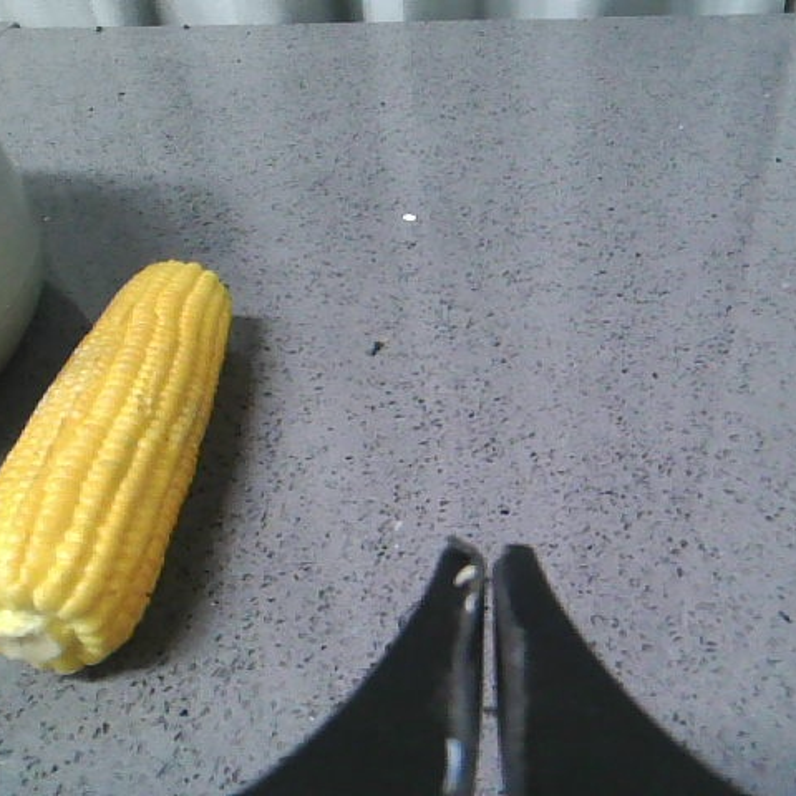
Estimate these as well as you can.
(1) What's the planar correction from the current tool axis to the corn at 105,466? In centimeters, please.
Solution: 10.9 centimeters left and 3.4 centimeters down
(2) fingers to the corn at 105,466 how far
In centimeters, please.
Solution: 15.9 centimeters
